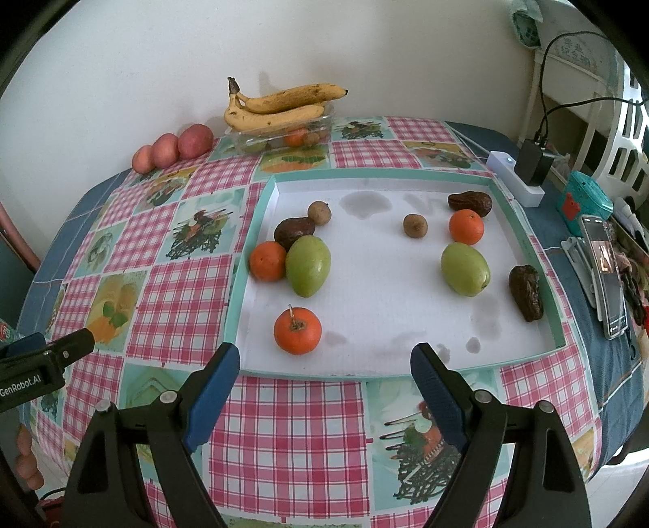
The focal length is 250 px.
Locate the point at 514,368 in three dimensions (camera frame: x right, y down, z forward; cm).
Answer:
(16.8, 7.8, 16.1)

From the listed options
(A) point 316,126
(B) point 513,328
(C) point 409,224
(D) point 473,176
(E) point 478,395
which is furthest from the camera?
(A) point 316,126

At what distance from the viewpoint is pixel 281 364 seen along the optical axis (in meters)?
0.187

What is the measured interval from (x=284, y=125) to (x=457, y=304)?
34.4 centimetres

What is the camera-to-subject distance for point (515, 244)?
0.716ft

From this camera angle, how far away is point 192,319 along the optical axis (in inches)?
8.66

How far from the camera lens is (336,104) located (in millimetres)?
432

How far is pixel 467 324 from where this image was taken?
18.8 centimetres

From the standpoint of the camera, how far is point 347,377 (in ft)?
0.549

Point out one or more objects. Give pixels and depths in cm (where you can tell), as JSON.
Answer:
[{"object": "dark brown fruit", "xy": [294, 232], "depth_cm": 22.5}, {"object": "orange", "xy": [268, 261], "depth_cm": 21.1}, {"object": "clear box", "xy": [284, 138]}, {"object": "small brown ball", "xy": [415, 226], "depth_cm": 23.2}, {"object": "wrinkled dark fruit", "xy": [471, 203], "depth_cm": 23.9}, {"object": "tray", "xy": [523, 248], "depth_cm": 20.4}]

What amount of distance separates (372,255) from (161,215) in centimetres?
32.4

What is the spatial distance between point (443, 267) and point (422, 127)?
0.370m

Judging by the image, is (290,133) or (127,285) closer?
(127,285)

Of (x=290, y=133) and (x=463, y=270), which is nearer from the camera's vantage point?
(x=463, y=270)

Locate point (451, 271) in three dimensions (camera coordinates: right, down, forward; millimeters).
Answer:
(111, -6, 196)

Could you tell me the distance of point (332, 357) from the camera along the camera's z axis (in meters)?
0.188

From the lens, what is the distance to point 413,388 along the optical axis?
0.552 ft

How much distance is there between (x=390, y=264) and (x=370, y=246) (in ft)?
0.092
